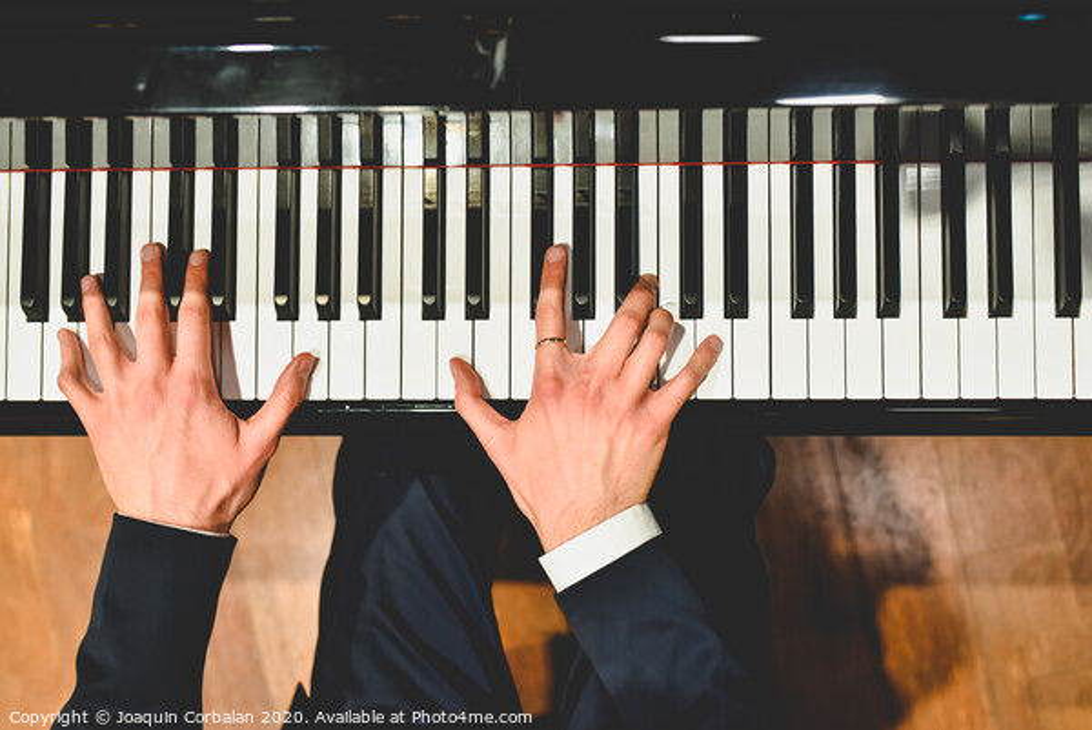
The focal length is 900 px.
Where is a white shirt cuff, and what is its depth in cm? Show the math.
Pixel: (599, 547)
Opposite edges: (546, 576), (652, 516)
Span in the image = √((652 - 546)² + (576 - 516)²) = 122 px
Physical span ≈ 7.3 cm
Depth = focal length × physical span / span in the image = 900 × 7.3 / 122 = 53.9 cm
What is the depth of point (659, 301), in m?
0.569
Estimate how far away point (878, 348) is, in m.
0.567
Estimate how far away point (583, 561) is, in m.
0.541
